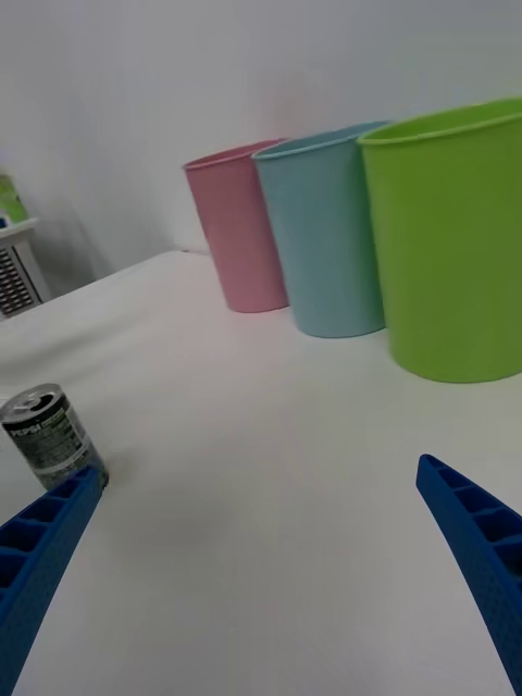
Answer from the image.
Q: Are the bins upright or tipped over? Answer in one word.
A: Upright
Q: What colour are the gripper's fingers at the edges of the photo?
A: The gripper's fingers are dark blue.
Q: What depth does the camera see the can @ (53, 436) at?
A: Roughly 343 millimetres from the viewpoint.
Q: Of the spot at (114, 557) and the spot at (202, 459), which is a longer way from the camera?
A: Looks like the spot at (202, 459).
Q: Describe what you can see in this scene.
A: A white surface holds three bins in a row, pink, light blue and lime green, against a pale wall. A dark Pepsi can stands on the left near one of the two blue gripper fingers. Part of another white object with a dark grille is visible at the far left.
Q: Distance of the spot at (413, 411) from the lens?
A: Roughly 390 millimetres.
